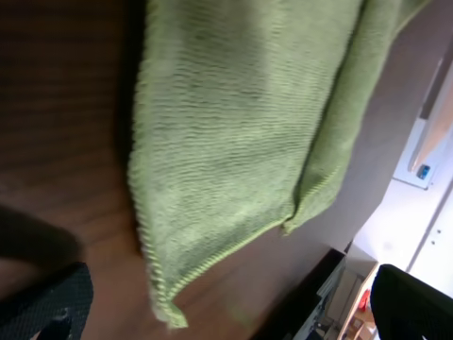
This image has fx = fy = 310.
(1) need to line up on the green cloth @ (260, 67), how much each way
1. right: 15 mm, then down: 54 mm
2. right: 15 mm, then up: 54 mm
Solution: 2
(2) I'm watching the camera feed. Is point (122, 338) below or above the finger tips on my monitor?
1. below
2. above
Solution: 1
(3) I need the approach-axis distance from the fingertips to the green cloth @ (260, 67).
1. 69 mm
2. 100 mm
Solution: 1
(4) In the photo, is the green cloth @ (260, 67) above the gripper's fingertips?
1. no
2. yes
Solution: 2
